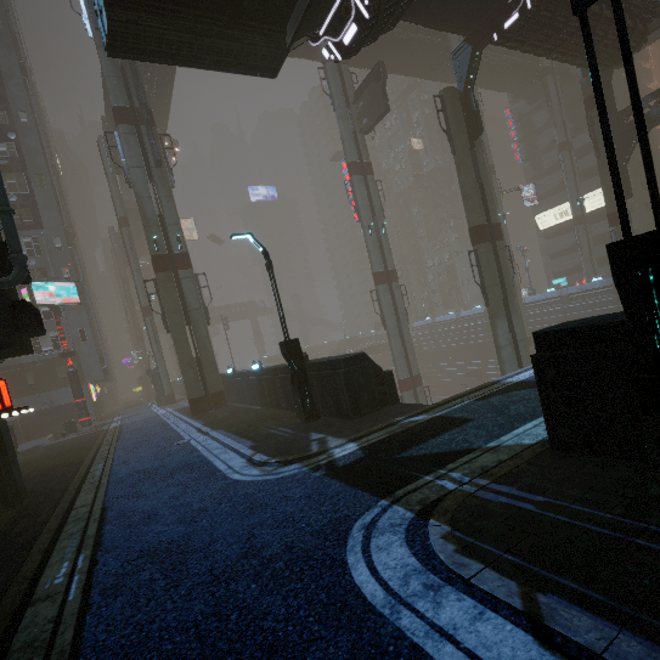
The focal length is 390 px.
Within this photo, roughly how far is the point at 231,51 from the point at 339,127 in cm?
1924

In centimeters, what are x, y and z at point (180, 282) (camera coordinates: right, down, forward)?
(-919, -286, 2486)

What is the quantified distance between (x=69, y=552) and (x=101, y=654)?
392 centimetres

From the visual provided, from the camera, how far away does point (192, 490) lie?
9024mm

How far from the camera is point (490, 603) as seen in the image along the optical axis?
11.0 ft

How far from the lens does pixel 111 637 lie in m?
4.28

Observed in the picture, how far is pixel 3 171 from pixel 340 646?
49069 mm

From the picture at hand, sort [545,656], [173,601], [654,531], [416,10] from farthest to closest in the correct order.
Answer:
[416,10] → [173,601] → [654,531] → [545,656]

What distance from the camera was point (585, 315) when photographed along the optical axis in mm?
44735

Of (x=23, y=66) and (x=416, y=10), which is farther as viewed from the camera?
(x=23, y=66)

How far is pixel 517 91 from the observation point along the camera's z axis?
175ft

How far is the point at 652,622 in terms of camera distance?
2712 millimetres

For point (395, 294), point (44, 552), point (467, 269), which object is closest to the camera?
point (44, 552)

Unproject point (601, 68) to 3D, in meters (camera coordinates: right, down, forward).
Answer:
(18.14, -17.34, 26.18)

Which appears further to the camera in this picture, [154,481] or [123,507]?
[154,481]

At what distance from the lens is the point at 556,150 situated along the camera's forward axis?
5571 cm

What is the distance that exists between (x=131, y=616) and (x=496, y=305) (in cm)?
2219

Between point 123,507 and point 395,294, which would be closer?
point 123,507

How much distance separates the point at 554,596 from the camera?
321 centimetres

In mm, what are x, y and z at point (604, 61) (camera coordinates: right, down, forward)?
(17555, -17022, 25014)

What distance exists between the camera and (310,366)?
14.4 meters

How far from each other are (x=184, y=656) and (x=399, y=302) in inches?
1187

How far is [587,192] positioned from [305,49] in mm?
40739
